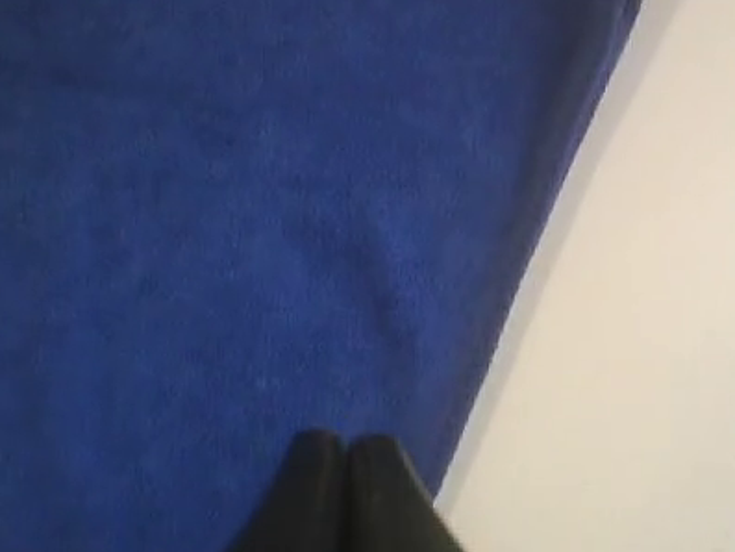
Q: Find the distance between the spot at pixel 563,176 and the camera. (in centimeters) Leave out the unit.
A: 28.2
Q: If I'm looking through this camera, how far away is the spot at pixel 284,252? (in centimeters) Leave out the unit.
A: 26.9
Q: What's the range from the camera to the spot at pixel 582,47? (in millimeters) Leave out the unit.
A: 288
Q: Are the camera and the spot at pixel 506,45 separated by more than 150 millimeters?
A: Yes.
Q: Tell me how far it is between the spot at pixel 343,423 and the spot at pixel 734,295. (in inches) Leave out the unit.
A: 4.8
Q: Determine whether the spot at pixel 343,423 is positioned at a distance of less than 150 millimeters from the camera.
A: No.
